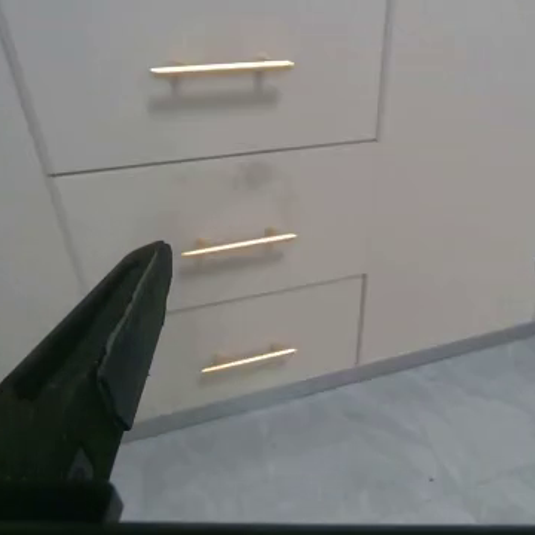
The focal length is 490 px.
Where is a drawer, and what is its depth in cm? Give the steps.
Location: (121, 118)
Opposite edges: (26, 86), (378, 86)
Span in pixels = 378 - 26 = 352 px
Physical span ≈ 40.0 cm
Depth = focal length * physical span / span in pixels = 490 * 40.0 / 352 = 55.7 cm
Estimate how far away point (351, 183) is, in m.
0.70
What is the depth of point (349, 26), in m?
0.57
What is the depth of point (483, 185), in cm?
79.1
